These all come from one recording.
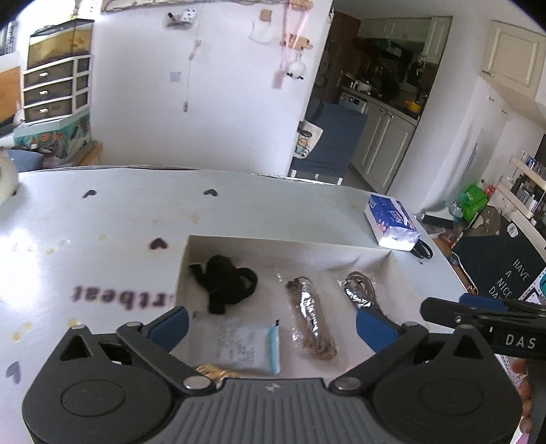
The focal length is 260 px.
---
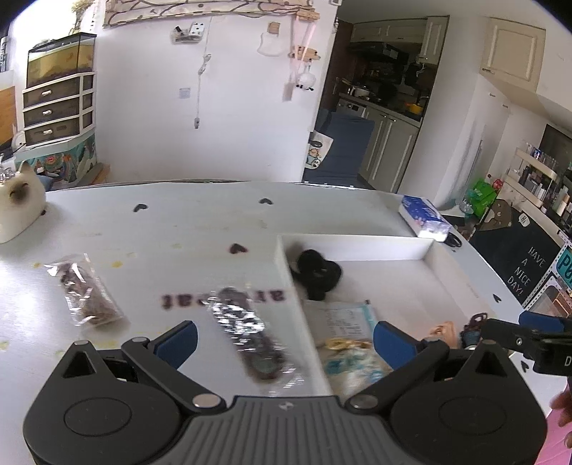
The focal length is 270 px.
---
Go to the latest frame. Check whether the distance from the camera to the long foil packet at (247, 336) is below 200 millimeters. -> no
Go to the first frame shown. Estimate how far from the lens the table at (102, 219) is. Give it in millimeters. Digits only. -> 368
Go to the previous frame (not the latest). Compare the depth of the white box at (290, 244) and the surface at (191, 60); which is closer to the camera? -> white box at (290, 244)
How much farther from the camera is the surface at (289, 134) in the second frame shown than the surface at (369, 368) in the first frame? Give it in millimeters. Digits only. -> 1237
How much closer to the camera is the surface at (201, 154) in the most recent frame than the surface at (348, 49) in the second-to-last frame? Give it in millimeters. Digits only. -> 1240
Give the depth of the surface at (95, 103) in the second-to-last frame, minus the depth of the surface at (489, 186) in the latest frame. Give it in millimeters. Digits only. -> -640
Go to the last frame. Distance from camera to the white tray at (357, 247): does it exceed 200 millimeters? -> yes
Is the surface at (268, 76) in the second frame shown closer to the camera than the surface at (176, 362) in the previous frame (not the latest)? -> no
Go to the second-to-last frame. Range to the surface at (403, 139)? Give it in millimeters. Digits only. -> 1815
